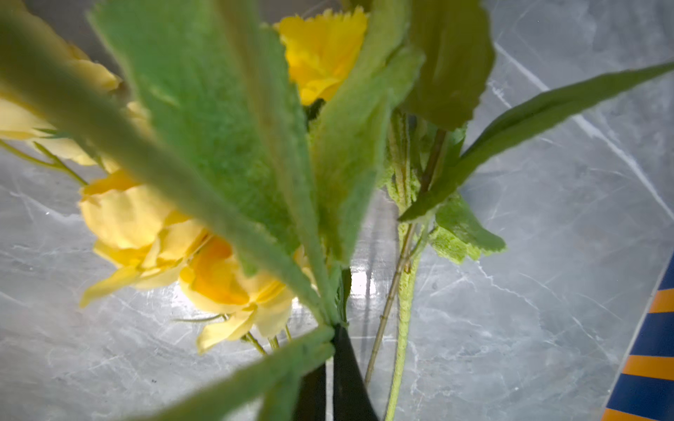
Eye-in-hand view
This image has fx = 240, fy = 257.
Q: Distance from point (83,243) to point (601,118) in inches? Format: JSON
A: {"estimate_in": 13.5}
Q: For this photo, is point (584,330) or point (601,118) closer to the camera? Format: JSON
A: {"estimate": "point (601,118)"}
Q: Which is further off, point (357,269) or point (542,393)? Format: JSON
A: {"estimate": "point (542,393)"}
